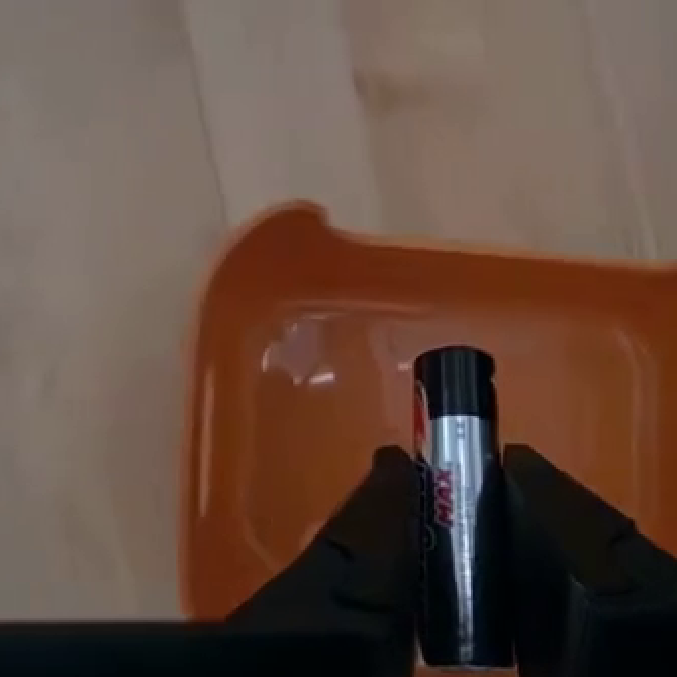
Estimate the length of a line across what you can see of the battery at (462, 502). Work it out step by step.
Real span ≈ 4.6 cm
Endpoints: (461, 346), (465, 669)
Apparent span = √((465 − 461)² + (669 − 346)²) = 323 px
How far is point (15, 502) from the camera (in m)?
0.171
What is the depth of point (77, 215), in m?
0.178
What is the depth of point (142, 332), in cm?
18.1
